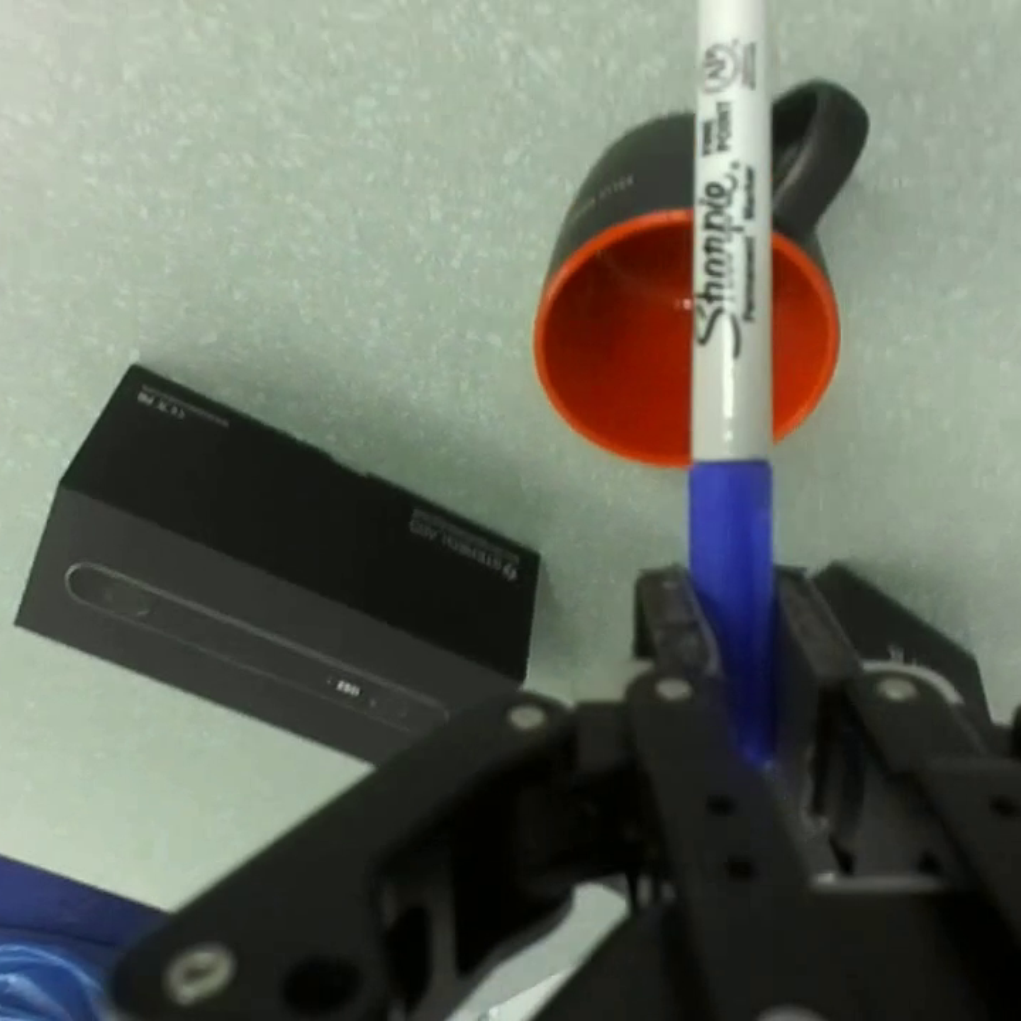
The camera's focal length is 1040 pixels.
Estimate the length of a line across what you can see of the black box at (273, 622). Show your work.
True span ≈ 12.1 cm
Endpoints: (237, 708), (341, 465)
Span in pixels = √((341 − 237)² + (708 − 465)²) = 264 px
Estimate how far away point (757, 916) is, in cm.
8.3
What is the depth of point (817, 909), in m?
0.085
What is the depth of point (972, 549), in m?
0.470
